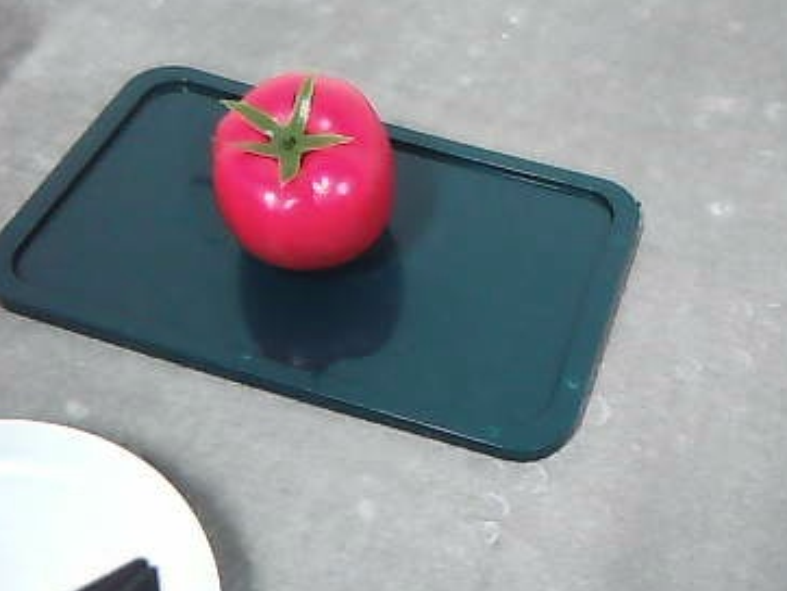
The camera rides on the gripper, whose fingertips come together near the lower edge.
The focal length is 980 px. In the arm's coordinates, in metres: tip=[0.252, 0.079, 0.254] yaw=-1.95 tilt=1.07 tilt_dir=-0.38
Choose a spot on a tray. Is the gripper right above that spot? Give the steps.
Tray: at (459, 313)
Where the gripper would land: below the picture
Offset right in the picture ≈ -0.026 m
Offset up in the picture ≈ 0.238 m
Picture right, in the arm's axes = (cos(yaw), sin(yaw)) = (cos(-1.95), sin(-1.95)) = (-0.370, -0.929)
Picture up, in the arm's axes = (-sin(yaw), cos(yaw)) = (0.929, -0.370)
Move = offset right * picture right + offset up * picture up = -0.026 * (-0.370, -0.929) + 0.238 * (0.929, -0.370) = (0.231, -0.064) m
New position = tip + move = (0.252, 0.079) + (0.231, -0.064) = (0.483, 0.015) m
Length of the move = sqrt(0.231^2 + (-0.064)^2) = 0.240 m
Lined up (within 0.02 m)? 0.240 >= 0.02, so no
